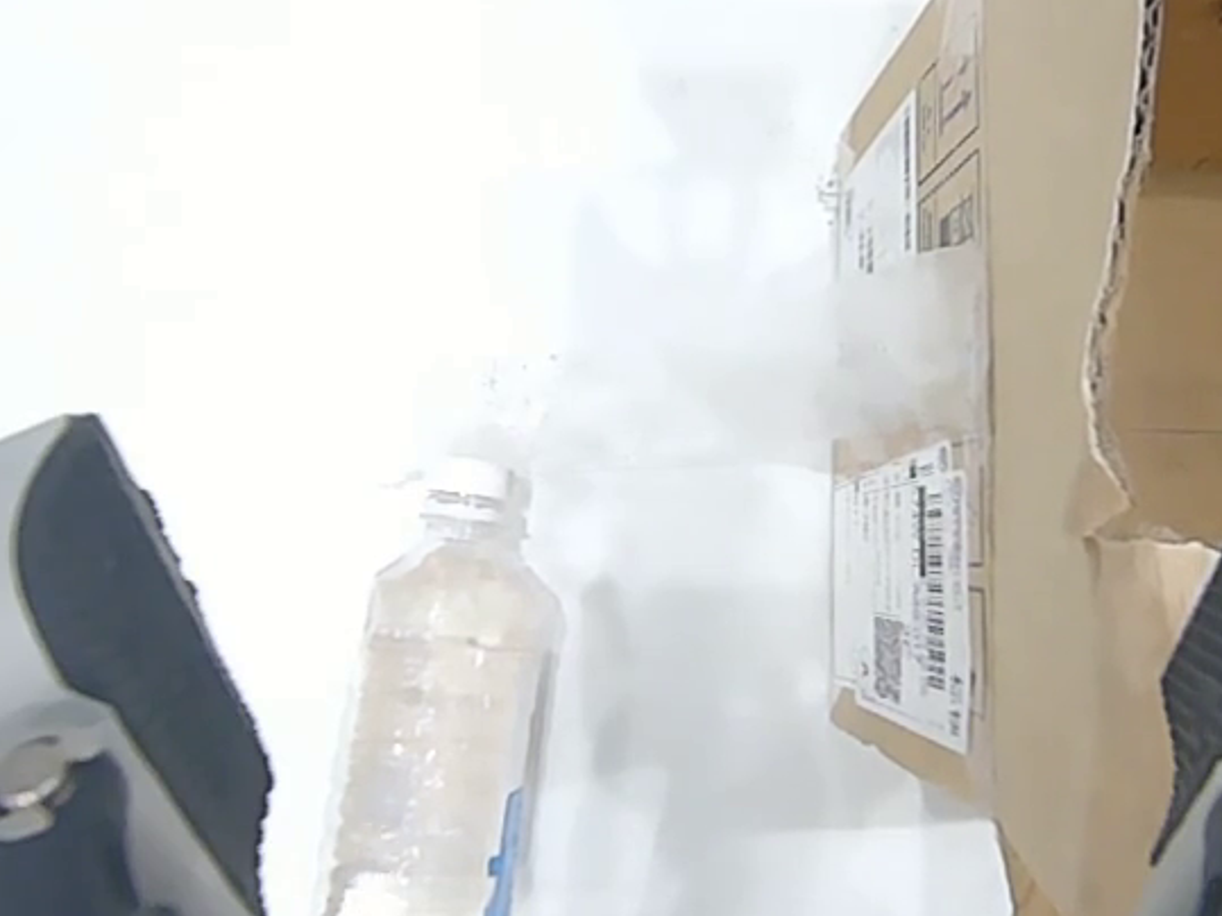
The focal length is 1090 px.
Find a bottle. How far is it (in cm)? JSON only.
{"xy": [429, 756], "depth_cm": 35.3}
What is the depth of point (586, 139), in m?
0.43
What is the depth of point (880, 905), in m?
0.42
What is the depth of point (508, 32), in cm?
42.9
